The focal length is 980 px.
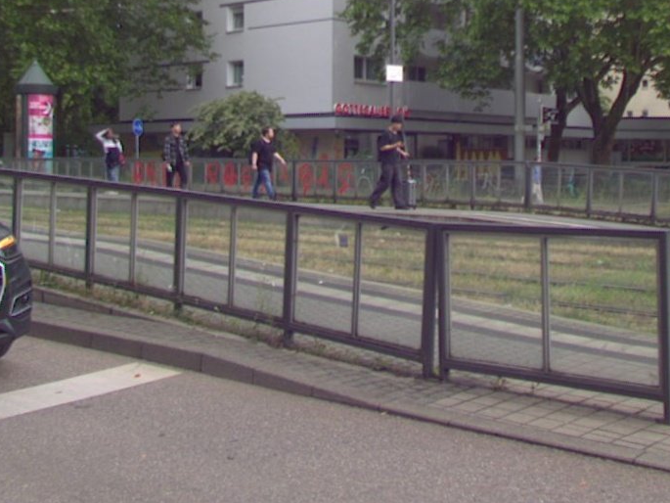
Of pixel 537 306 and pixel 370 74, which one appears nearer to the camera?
pixel 537 306

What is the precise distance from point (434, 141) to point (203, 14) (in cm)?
1387

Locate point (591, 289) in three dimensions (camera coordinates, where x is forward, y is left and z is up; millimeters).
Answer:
(11075, -2882, -394)

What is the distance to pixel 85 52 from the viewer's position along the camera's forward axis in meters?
42.8

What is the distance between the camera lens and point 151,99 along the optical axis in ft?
176

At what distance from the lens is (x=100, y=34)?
166 feet

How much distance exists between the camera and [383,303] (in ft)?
29.4

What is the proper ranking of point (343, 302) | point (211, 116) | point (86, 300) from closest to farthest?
point (86, 300) → point (343, 302) → point (211, 116)

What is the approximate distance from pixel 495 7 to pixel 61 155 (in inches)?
980

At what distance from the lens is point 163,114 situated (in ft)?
174

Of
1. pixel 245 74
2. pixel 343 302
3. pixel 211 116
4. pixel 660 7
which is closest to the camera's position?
pixel 343 302

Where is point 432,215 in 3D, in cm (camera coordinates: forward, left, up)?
(1941, -195, 71)

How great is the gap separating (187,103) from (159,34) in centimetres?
573

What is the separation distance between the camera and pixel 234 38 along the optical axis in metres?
49.7

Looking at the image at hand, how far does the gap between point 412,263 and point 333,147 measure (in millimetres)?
31189

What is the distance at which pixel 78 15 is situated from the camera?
41.4 m

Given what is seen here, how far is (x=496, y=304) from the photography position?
32.4 feet

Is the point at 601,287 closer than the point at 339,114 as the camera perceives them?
Yes

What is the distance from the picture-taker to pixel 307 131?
4353cm

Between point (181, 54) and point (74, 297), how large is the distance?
44.8m

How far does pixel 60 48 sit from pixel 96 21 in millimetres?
3073

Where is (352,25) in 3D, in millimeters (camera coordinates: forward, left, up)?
(39256, -743, 8983)
